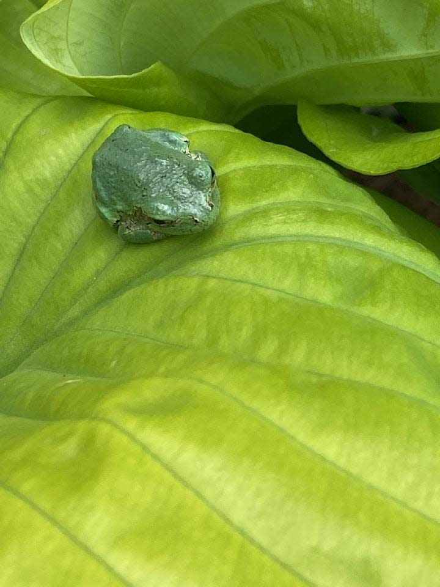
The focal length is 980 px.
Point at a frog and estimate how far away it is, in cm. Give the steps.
Pixel: (153, 184)
Opposite edges: (93, 157), (217, 213)
Apparent size = √((217 − 93)² + (213 − 157)²) = 136 px
True size ≈ 3.5 cm
Depth = focal length × true size ÷ apparent size = 980 × 3.5 ÷ 136 = 25.2 cm
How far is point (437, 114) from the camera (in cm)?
27.5
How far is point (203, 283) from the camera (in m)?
0.231
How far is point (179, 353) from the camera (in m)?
0.219
